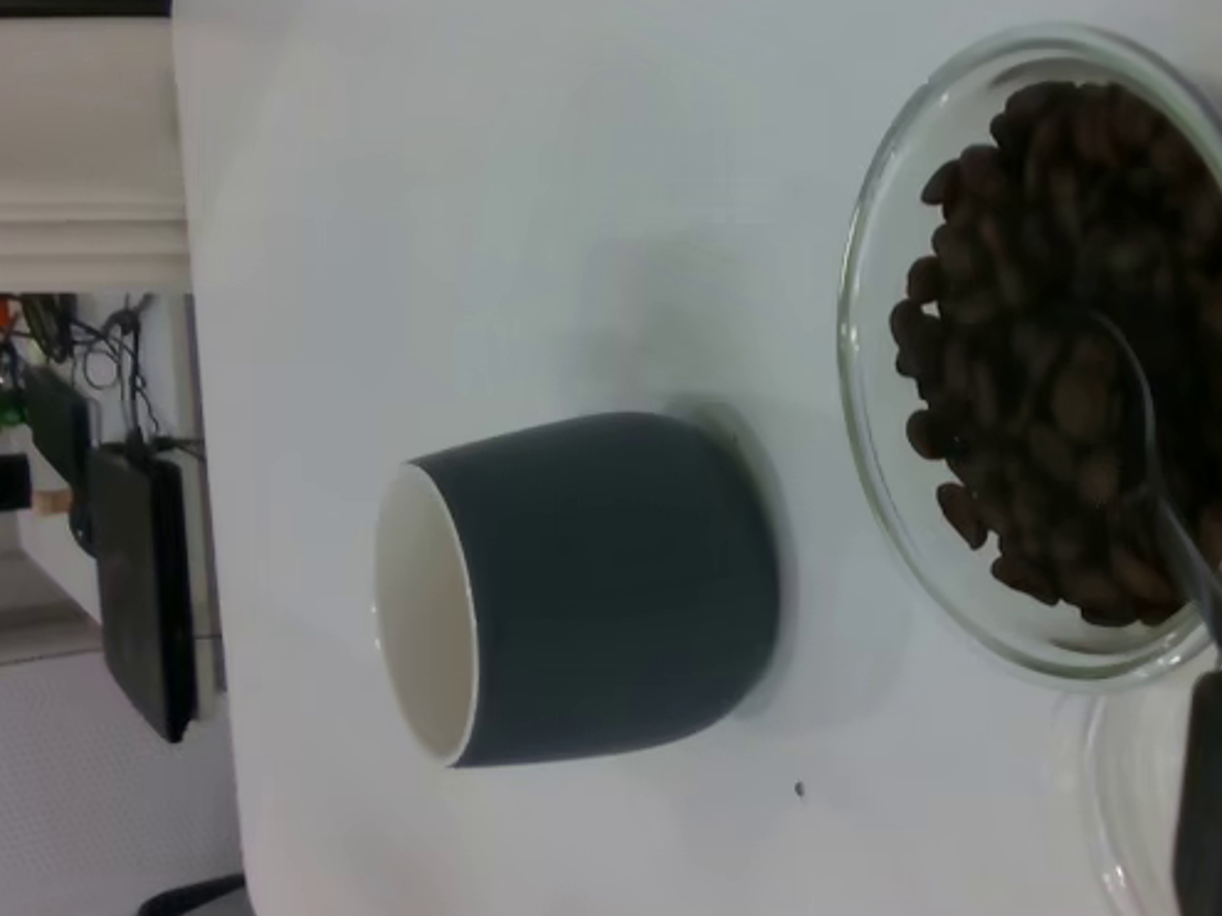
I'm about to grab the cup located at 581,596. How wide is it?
My estimate is 4.4 inches.
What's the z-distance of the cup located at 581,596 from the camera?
14.5 inches or so.
